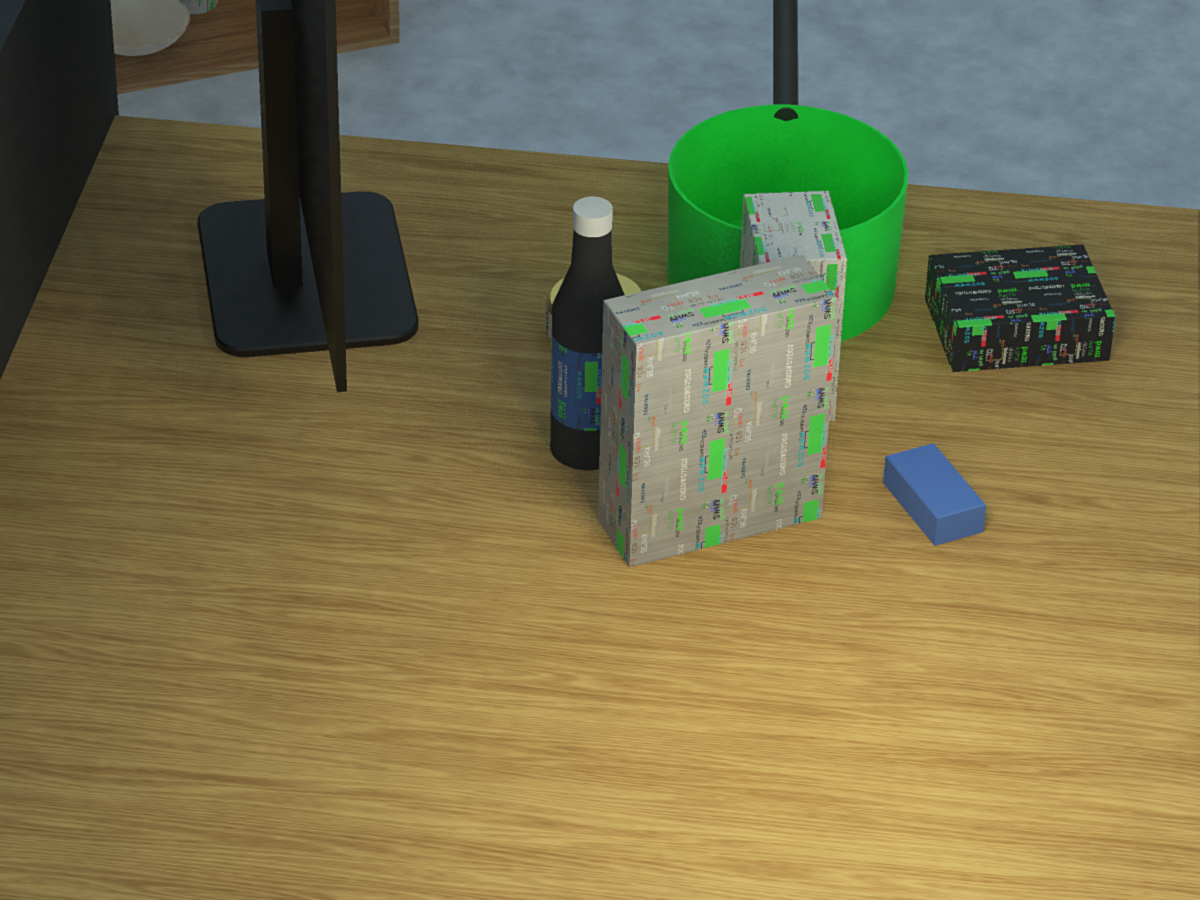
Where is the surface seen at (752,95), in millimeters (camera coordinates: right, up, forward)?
(202, 469, 4794)

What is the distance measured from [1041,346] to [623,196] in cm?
42.0

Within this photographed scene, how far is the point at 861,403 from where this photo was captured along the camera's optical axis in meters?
2.953

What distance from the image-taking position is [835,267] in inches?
111.75

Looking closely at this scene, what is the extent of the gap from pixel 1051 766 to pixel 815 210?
523 mm

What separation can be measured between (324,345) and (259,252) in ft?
0.469

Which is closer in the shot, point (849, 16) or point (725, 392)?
point (725, 392)

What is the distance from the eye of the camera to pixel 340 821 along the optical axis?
2.555 m

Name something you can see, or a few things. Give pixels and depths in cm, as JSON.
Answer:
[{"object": "bottle", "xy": [581, 337], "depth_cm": 279.7}, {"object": "block", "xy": [934, 494], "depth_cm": 281.3}]

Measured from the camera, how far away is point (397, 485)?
2.856 metres

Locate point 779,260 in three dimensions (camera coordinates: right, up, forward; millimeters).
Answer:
(136, 143, 2741)

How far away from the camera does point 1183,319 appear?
3.055 m

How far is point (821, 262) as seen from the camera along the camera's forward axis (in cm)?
283.4

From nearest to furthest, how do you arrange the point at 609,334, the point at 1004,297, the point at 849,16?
the point at 609,334
the point at 1004,297
the point at 849,16

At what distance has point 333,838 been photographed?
2.541m

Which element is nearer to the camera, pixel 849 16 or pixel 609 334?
pixel 609 334

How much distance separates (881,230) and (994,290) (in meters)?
0.111

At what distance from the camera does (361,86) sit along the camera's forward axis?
479.3 cm
